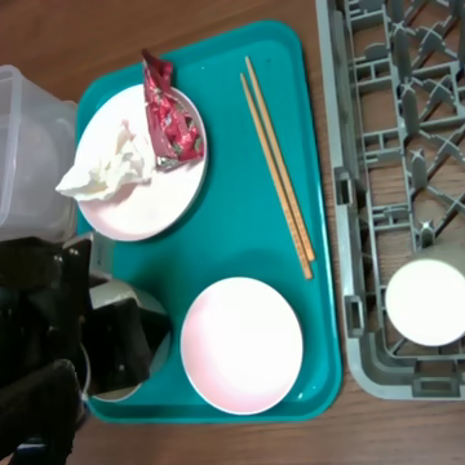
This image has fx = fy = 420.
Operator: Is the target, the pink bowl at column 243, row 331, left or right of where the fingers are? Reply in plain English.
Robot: In this image, the pink bowl at column 243, row 331 sits on the gripper's left.
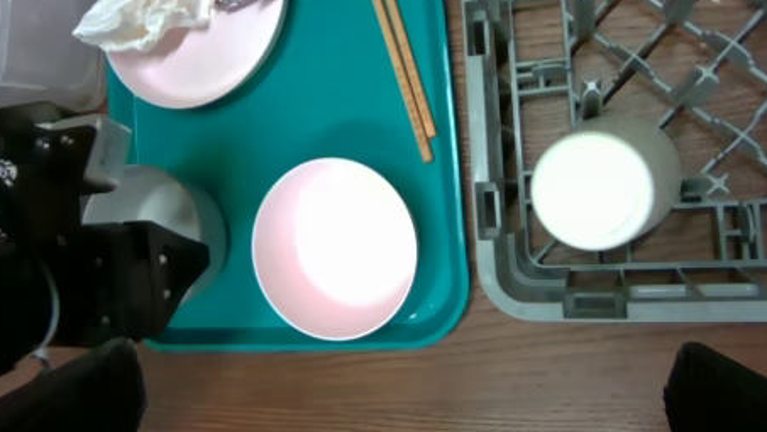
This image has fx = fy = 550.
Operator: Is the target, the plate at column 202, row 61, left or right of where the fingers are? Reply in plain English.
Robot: In this image, the plate at column 202, row 61 sits on the gripper's left.
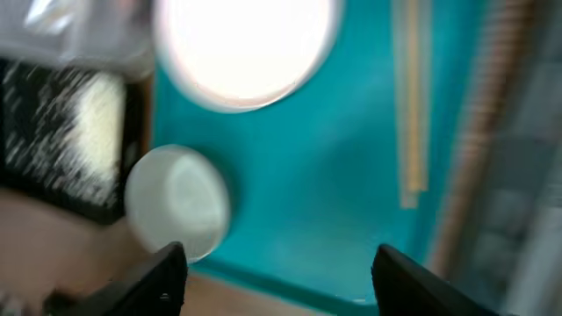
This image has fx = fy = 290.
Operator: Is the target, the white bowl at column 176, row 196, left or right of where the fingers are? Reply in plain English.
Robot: In this image, the white bowl at column 176, row 196 sits on the gripper's left.
